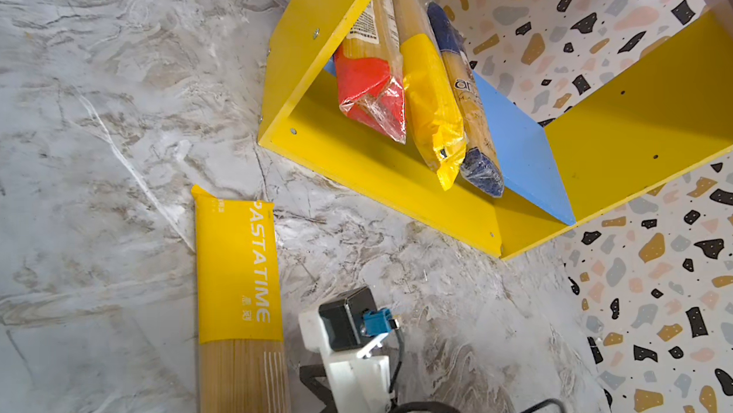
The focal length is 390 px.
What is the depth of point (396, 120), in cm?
38.5
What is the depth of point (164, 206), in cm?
38.7
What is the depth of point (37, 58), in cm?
36.9
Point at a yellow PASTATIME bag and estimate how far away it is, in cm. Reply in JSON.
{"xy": [244, 384], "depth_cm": 33.8}
